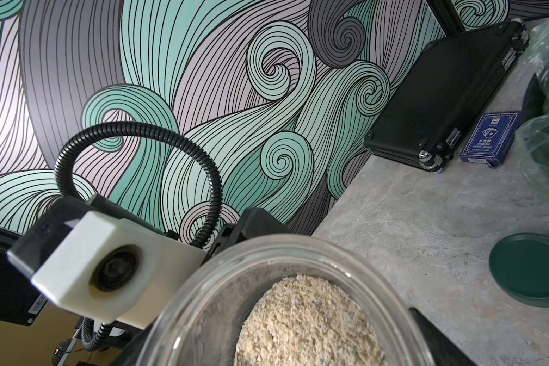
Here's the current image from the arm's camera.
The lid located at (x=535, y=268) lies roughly 15 in from the fingertips.
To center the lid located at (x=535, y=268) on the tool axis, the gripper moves 12 in to the right and 5 in down.
